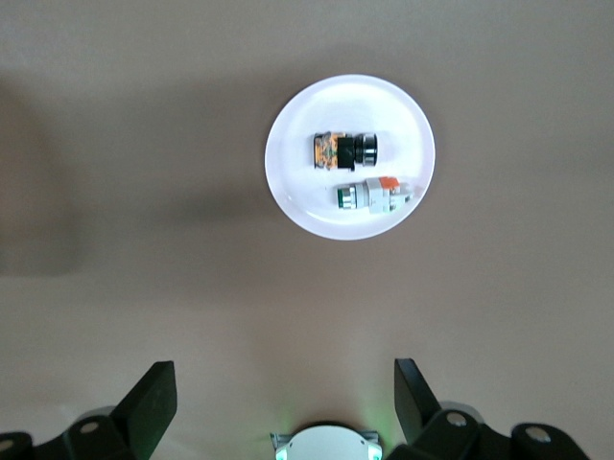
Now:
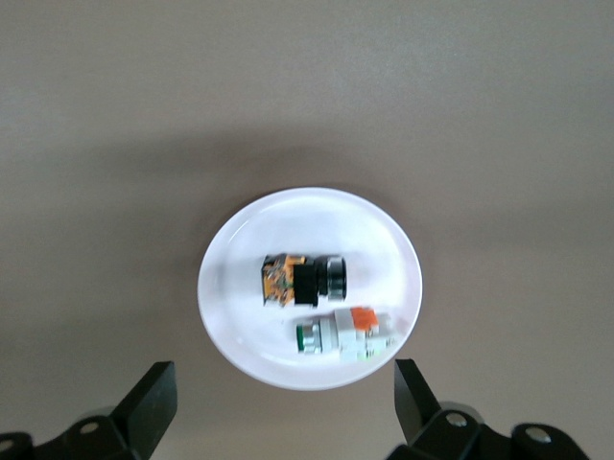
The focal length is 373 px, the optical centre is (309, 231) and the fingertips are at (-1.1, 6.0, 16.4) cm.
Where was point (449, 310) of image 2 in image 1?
[456, 181]
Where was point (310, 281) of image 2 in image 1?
[349, 150]
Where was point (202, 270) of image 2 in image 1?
[268, 143]
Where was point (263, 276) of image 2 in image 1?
[314, 145]
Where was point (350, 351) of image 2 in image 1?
[378, 205]
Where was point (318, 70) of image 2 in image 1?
out of view
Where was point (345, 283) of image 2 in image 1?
[376, 153]
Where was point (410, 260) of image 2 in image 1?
[427, 138]
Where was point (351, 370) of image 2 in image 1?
[377, 224]
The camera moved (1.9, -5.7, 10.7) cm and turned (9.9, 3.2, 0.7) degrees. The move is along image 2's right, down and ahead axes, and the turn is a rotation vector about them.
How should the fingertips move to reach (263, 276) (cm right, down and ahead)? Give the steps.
Match in image 1: (314, 145)
Lens distortion: small
Without the rotation = (314, 145) rotated by (-9.9, -3.2, -0.7) degrees = (293, 211)
Parallax in y = 211 - 276 = -65 px
Pixels from centre = 211 - 231 = -20 px
Depth = (focal length × move down - pixels from centre × move ahead) / parallax = (373 × (-5.7) - (-20) × 10.7) / (-65) = (-2126.1 - (-214)) / (-65) = -1912.1 / (-65) = 29.4 cm
Right of the camera = (x - centre x) × depth / focal length = (263 - 309) × 29.4 / 373 = -3.6 cm
Down from the camera = (y - centre y) × depth / focal length = (276 - 231) × 29.4 / 373 = 3.5 cm
From the fingertips = (right, down, depth) - fingertips = (-3.6, 3.5, 29.4) - (-1.1, 6.0, 16.4) = (-2.5, -2.5, 13.0) cm
Between the fingers? no
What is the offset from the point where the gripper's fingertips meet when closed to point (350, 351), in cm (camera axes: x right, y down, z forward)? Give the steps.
Match in image 1: (378, 205)
Lens distortion: small
Without the rotation = (378, 205) rotated by (-9.9, -3.2, -0.7) degrees = (357, 269)
Parallax in y = 269 - 351 = -82 px
Pixels from centre = 269 - 231 = 38 px
Depth = (focal length × move down - pixels from centre × move ahead) / parallax = (373 × (-5.7) - 38 × 10.7) / (-82) = (-2126.1 - 406.6) / (-82) = -2532.7 / (-82) = 30.9 cm
Right of the camera = (x - centre x) × depth / focal length = (350 - 309) × 30.9 / 373 = 3.4 cm
Down from the camera = (y - centre y) × depth / focal length = (351 - 231) × 30.9 / 373 = 9.9 cm
From the fingertips = (right, down, depth) - fingertips = (3.4, 9.9, 30.9) - (-1.1, 6.0, 16.4) = (4.5, 3.9, 14.5) cm
Between the fingers? no
